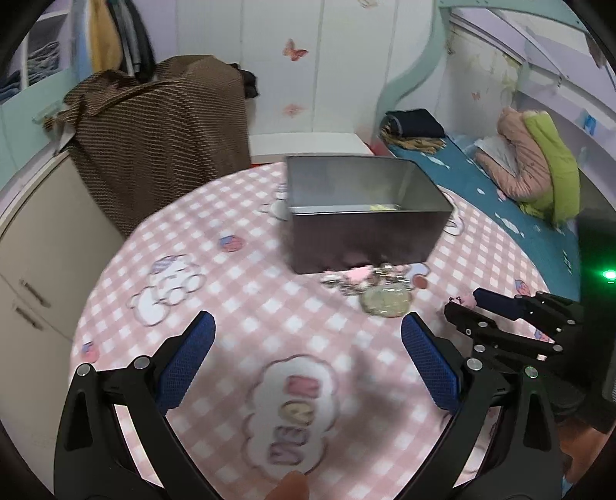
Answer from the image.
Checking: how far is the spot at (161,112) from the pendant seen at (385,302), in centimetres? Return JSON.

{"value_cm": 60.9}

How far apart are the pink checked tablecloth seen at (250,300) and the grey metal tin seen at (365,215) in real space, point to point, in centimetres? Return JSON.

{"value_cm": 11.4}

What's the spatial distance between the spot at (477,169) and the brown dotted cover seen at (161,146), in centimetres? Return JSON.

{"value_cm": 147.1}

